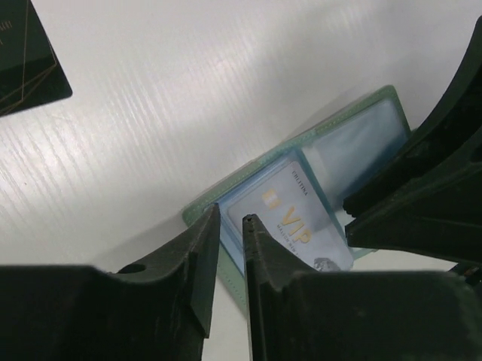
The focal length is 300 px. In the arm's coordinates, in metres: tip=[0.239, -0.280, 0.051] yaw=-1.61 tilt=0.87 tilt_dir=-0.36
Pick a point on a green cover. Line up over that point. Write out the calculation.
Green cover: at (233, 280)
Spot straight below the gripper: (213, 211)
Error right in the image: about 0.012 m
Error up in the image: about -0.045 m
Image right, in the arm's axes = (cos(yaw), sin(yaw)) = (cos(-1.61), sin(-1.61)) = (-0.039, -0.999)
Image up, in the arm's axes = (-sin(yaw), cos(yaw)) = (0.999, -0.039)
Move = error right * image right + error up * image up = 0.012 * (-0.039, -0.999) + (-0.045) * (0.999, -0.039) = (-0.045, -0.010) m
Goal = tip + move = (0.239, -0.280) + (-0.045, -0.010) = (0.194, -0.290) m
Distance to move = sqrt((-0.045)^2 + (-0.010)^2) = 0.046 m
Lined up before the move (within 0.02 m)? 0.046 >= 0.02, so no
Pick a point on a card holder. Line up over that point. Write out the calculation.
Card holder: at (340, 152)
Spot straight below the gripper: (213, 211)
Error right in the image: about 0.081 m
Error up in the image: about 0.036 m
Image right, in the arm's axes = (cos(yaw), sin(yaw)) = (cos(-1.61), sin(-1.61)) = (-0.039, -0.999)
Image up, in the arm's axes = (-sin(yaw), cos(yaw)) = (0.999, -0.039)
Move = error right * image right + error up * image up = 0.081 * (-0.039, -0.999) + 0.036 * (0.999, -0.039) = (0.033, -0.082) m
Goal = tip + move = (0.239, -0.280) + (0.033, -0.082) = (0.272, -0.362) m
Distance to move = sqrt(0.033^2 + (-0.082)^2) = 0.088 m
Lined up before the move (within 0.02 m)? 0.088 >= 0.02, so no
